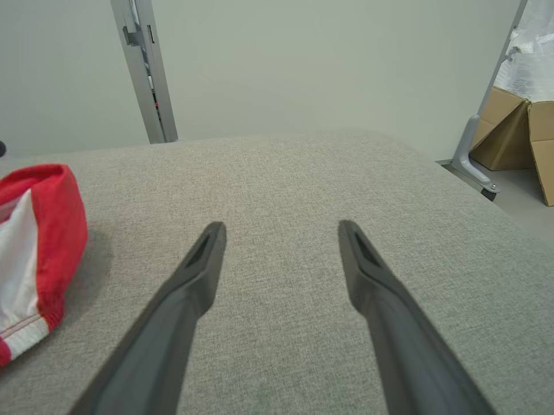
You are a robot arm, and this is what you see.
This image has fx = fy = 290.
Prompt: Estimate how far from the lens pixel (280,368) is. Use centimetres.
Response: About 16.2 cm.

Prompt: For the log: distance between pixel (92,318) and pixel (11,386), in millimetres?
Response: roughly 50 mm

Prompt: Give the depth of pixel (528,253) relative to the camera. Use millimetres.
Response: Maybe 244 mm.

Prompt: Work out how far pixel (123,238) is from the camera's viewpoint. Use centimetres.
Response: 23.1 cm, roughly.

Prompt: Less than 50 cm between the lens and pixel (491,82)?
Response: no

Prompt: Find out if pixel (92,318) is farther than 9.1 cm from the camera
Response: yes

